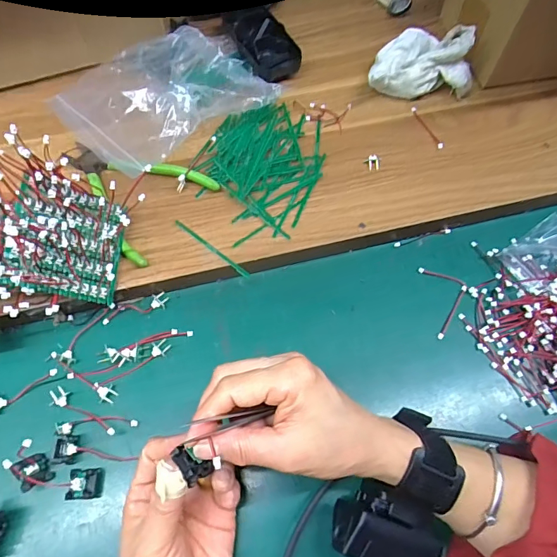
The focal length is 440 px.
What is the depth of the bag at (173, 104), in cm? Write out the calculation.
Edge pixels: (51, 107), (280, 91)
Real size parallel to the image plane ≈ 22.4 cm
Apparent size = √((280 - 51)² + (107 - 91)²) = 230 px
Depth = focal length × real size / apparent size = 440 × 22.4 / 230 = 42.9 cm
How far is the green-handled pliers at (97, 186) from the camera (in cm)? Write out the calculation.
Edge pixels: (67, 155), (219, 189)
Real size parallel to the image plane ≈ 14.1 cm
Apparent size = √((219 - 67)² + (189 - 155)²) = 156 px
Depth = focal length × real size / apparent size = 440 × 14.1 / 156 = 39.8 cm
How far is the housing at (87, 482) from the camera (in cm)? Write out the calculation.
Edge pixels: (69, 484), (104, 484)
Real size parallel to the image plane ≈ 2.6 cm
Apparent size = 104 - 69 = 35 px
Depth = focal length × real size / apparent size = 440 × 2.6 / 35 = 32.7 cm
